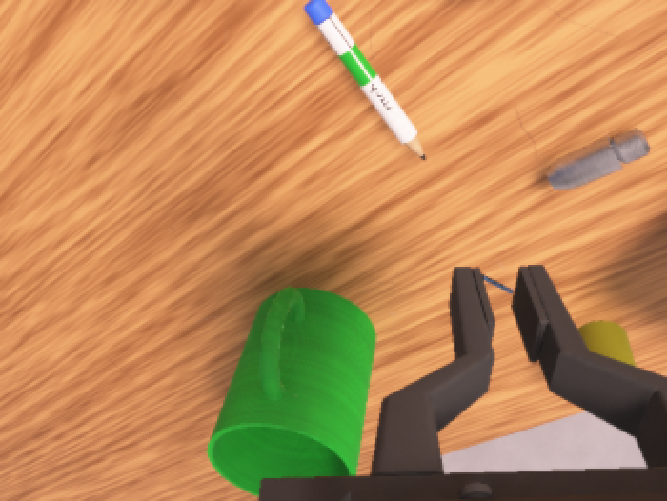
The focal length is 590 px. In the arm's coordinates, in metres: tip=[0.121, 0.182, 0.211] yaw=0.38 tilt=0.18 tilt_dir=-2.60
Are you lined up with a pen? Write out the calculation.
Pen: pixel (363, 73)
Where the gripper would land: (480, 40)
Offset right in the picture ~ -0.051 m
Offset up in the picture ~ -0.014 m
Picture right, in the arm's axes = (cos(yaw), sin(yaw)) = (cos(0.38), sin(0.38)) = (0.929, 0.371)
Picture up, in the arm's axes = (-sin(yaw), cos(yaw)) = (-0.371, 0.929)
Move = offset right * picture right + offset up * picture up = -0.051 * (0.929, 0.371) + (-0.014) * (-0.371, 0.929) = (-0.042, -0.032) m
Goal = tip + move = (0.121, 0.182) + (-0.042, -0.032) = (0.079, 0.150) m
Distance to move = sqrt((-0.042)**2 + (-0.032)**2) = 0.053 m
Lined up (within 0.02 m)? 0.053 >= 0.02, so no
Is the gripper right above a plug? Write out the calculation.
Plug: pixel (597, 160)
Where the gripper would land: (480, 40)
Offset right in the picture ~ 0.059 m
Offset up in the picture ~ -0.049 m
Picture right, in the arm's axes = (cos(yaw), sin(yaw)) = (cos(0.38), sin(0.38)) = (0.929, 0.371)
Picture up, in the arm's axes = (-sin(yaw), cos(yaw)) = (-0.371, 0.929)
Move = offset right * picture right + offset up * picture up = 0.059 * (0.929, 0.371) + (-0.049) * (-0.371, 0.929) = (0.073, -0.024) m
Goal = tip + move = (0.121, 0.182) + (0.073, -0.024) = (0.194, 0.158) m
Distance to move = sqrt(0.073**2 + (-0.024)**2) = 0.077 m
Lined up (within 0.02 m)? 0.077 >= 0.02, so no
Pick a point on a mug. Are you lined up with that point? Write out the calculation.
Mug: pixel (303, 395)
Where the gripper would land: (480, 40)
Offset right in the picture ~ -0.075 m
Offset up in the picture ~ -0.171 m
Picture right, in the arm's axes = (cos(yaw), sin(yaw)) = (cos(0.38), sin(0.38)) = (0.929, 0.371)
Picture up, in the arm's axes = (-sin(yaw), cos(yaw)) = (-0.371, 0.929)
Move = offset right * picture right + offset up * picture up = -0.075 * (0.929, 0.371) + (-0.171) * (-0.371, 0.929) = (-0.006, -0.187) m
Goal = tip + move = (0.121, 0.182) + (-0.006, -0.187) = (0.115, -0.005) m
Distance to move = sqrt((-0.006)**2 + (-0.187)**2) = 0.187 m
Lined up (within 0.02 m)? 0.187 >= 0.02, so no
